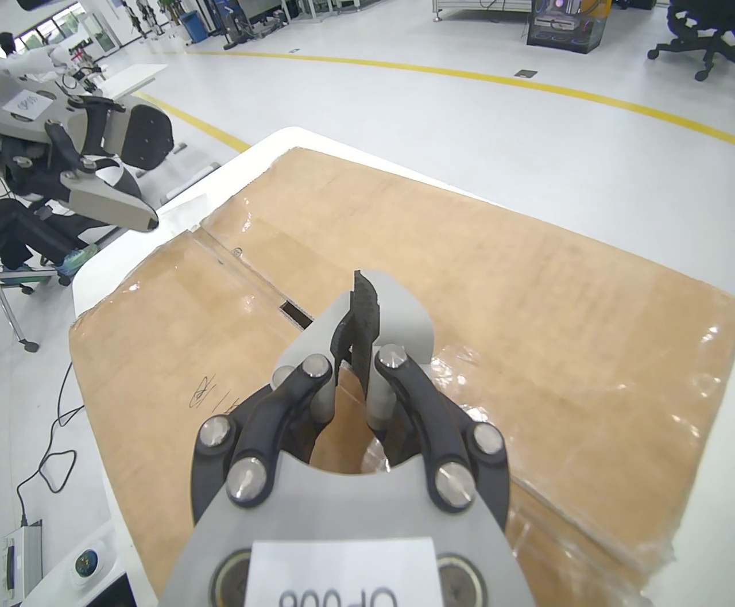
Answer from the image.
> the camera and the surface at [543, 504] more than 3.3 cm apart? Write 1 for yes and 0 for no.
1
> need distance the surface at [320, 234] to the surface at [491, 378]
12.8 cm
> How far does the camera sit from the surface at [491, 378]?
10.6 cm
> From this vantage point, how far off is the surface at [332, 100]?
210.5 cm
